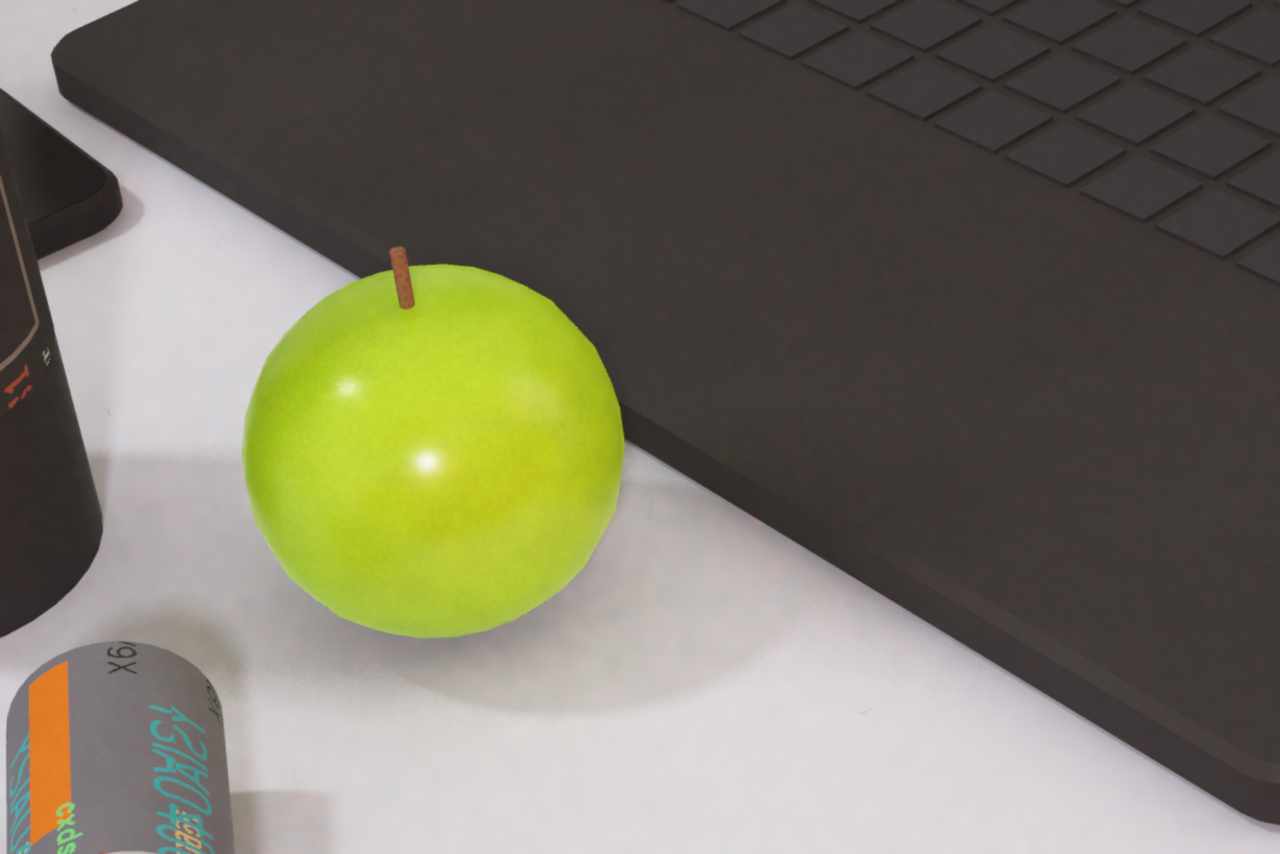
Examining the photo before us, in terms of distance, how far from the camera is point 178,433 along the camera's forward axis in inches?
23.32

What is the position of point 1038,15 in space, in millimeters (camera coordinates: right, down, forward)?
(80, -83, 656)

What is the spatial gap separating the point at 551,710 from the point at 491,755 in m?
0.013

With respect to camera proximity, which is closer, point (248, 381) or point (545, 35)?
point (248, 381)

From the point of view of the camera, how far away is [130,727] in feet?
1.559

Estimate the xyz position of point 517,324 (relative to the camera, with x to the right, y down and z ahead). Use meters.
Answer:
(-0.019, -0.016, 0.513)

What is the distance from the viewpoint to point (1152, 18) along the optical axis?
2.137 ft

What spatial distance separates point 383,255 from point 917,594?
0.144m

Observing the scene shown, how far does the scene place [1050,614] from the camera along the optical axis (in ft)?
1.655

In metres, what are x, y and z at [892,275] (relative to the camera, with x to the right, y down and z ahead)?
(0.045, -0.027, 0.587)

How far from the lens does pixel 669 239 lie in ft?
1.985

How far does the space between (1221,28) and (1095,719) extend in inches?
7.82

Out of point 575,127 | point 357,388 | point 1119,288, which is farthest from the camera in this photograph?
point 575,127

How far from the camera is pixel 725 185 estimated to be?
0.618 meters

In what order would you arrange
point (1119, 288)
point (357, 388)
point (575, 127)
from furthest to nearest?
1. point (575, 127)
2. point (1119, 288)
3. point (357, 388)

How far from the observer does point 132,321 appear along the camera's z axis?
62.5cm

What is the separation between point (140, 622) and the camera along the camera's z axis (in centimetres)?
54.8

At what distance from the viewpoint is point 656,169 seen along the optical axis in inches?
24.64

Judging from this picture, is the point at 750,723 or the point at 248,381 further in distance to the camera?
the point at 248,381

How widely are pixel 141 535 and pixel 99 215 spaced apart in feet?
0.342

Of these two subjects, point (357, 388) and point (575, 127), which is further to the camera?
point (575, 127)

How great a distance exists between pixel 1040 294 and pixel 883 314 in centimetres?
2.8

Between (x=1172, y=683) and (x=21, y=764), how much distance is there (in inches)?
6.74
